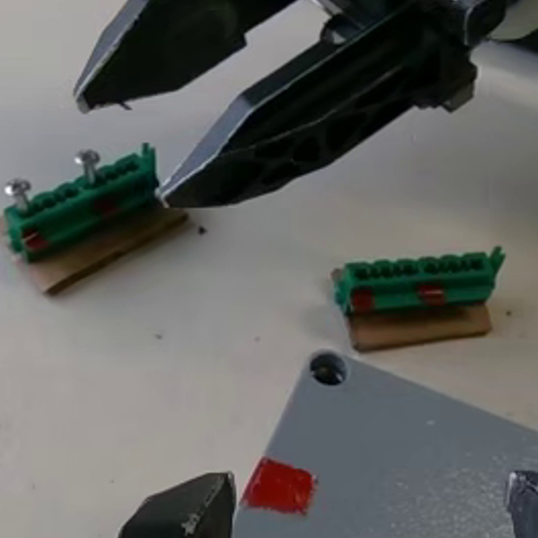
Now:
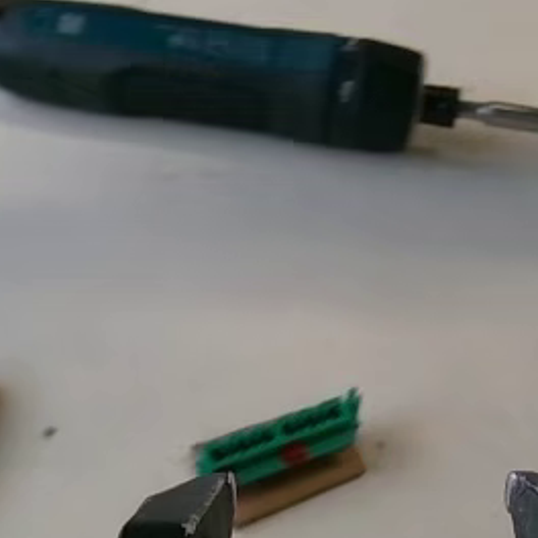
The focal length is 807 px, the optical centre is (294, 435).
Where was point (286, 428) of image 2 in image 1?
[429, 268]
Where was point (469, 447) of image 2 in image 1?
out of view
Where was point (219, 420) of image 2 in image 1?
[361, 257]
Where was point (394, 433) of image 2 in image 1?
[523, 305]
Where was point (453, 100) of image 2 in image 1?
out of view
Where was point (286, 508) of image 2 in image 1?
[411, 345]
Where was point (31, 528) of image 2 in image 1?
[173, 309]
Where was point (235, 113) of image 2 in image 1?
out of view
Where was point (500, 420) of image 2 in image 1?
out of view
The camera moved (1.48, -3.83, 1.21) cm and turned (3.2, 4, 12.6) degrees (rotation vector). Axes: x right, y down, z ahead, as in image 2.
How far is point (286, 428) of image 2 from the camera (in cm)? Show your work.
Match in image 1: (429, 268)
Lens distortion: small
Without the rotation = (429, 268) rotated by (-3.2, -4, -12.6) degrees = (337, 297)
Parallax in y = 297 - 428 = -131 px
Pixels from centre = 297 - 435 = -138 px
Depth = (focal length × move down - pixels from centre × move ahead) / parallax = (807 × (-3.83) - (-138) × 1.21) / (-131) = (-3090.81 - (-166.98)) / (-131) = -2923.83 / (-131) = 22.3 cm
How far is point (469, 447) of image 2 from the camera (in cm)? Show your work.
Match in image 1: out of view, so can't triangulate
Depth ≈ 24.0 cm
